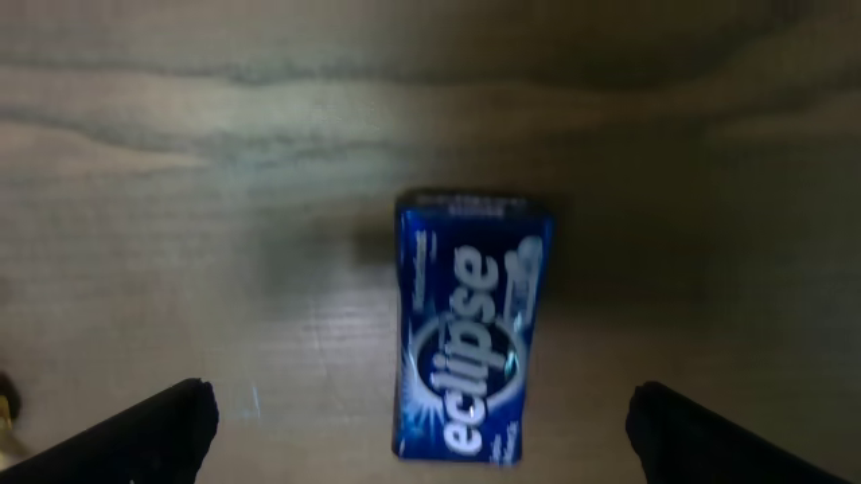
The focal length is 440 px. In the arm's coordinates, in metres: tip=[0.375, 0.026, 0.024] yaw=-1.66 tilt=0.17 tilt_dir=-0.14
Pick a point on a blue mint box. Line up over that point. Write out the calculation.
Blue mint box: pixel (474, 237)
Where the gripper would land: (429, 348)
Gap right in the picture ≈ 0.009 m
Gap up in the picture ≈ 0.030 m
Picture right, in the arm's axes = (cos(yaw), sin(yaw)) = (cos(-1.66), sin(-1.66)) = (-0.089, -0.996)
Picture up, in the arm's axes = (-sin(yaw), cos(yaw)) = (0.996, -0.089)
Move = gap right × picture right + gap up × picture up = 0.009 × (-0.089, -0.996) + 0.030 × (0.996, -0.089) = (0.029, -0.012) m
New position = tip + move = (0.375, 0.026) + (0.029, -0.012) = (0.404, 0.014) m
Length of the move = √(0.029² + (-0.012)²) = 0.031 m
Lined up before the move (within 0.02 m)? 0.031 ≥ 0.02, so no
